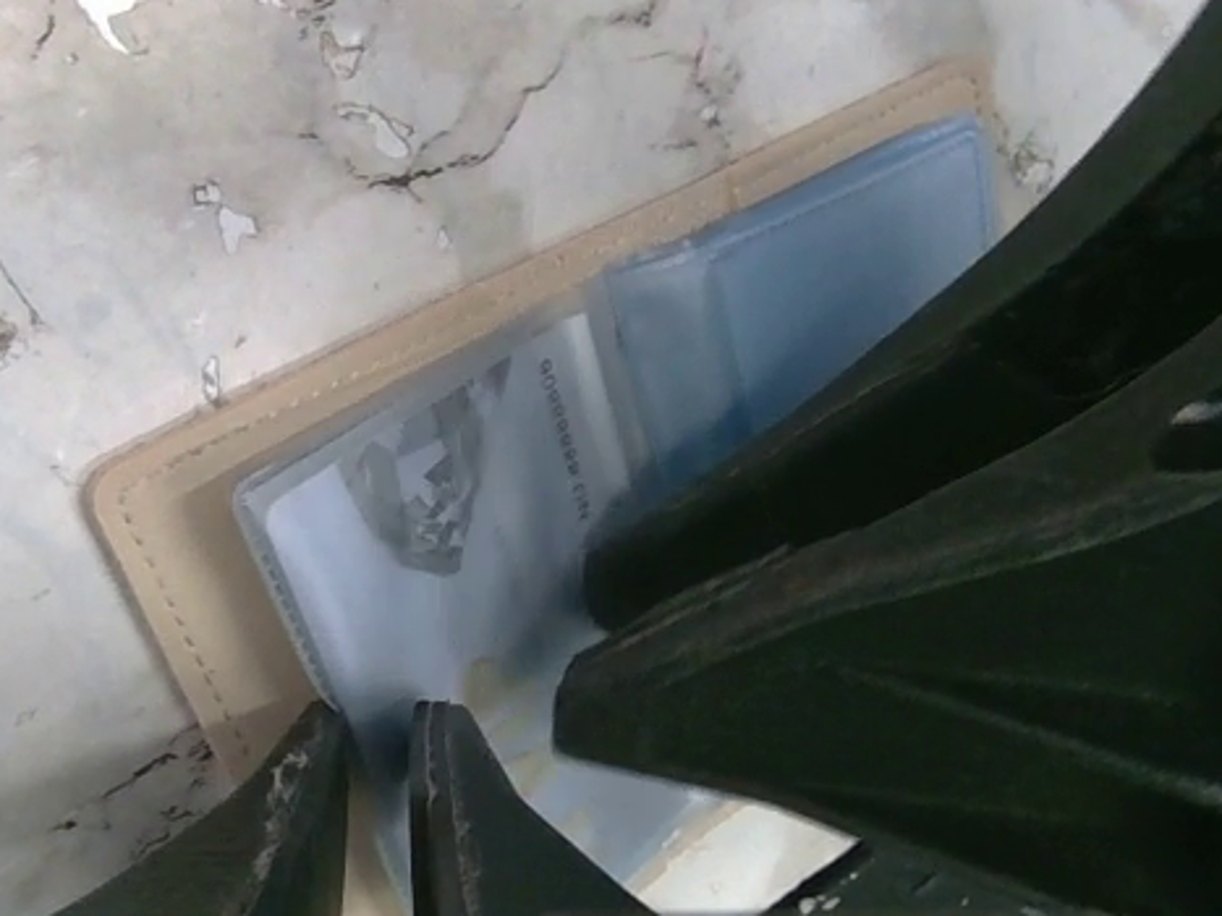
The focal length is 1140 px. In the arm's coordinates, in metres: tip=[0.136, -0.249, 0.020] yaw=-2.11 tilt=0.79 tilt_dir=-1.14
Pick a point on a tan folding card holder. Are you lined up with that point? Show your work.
Tan folding card holder: at (158, 493)
Spot straight below the gripper: (353, 704)
Offset right in the image ≈ -0.026 m
Offset up in the image ≈ 0.031 m
Image right, in the arm's axes = (cos(yaw), sin(yaw)) = (cos(-2.11), sin(-2.11)) = (-0.513, -0.858)
Image up, in the arm's axes = (-sin(yaw), cos(yaw)) = (0.858, -0.513)
Move = offset right * image right + offset up * image up = -0.026 * (-0.513, -0.858) + 0.031 * (0.858, -0.513) = (0.040, 0.006) m
Target = tip + move = (0.136, -0.249) + (0.040, 0.006) = (0.176, -0.243) m
Length of the move = sqrt(0.040^2 + 0.006^2) = 0.040 m
Lined up (within 0.02 m)? 0.040 >= 0.02, so no
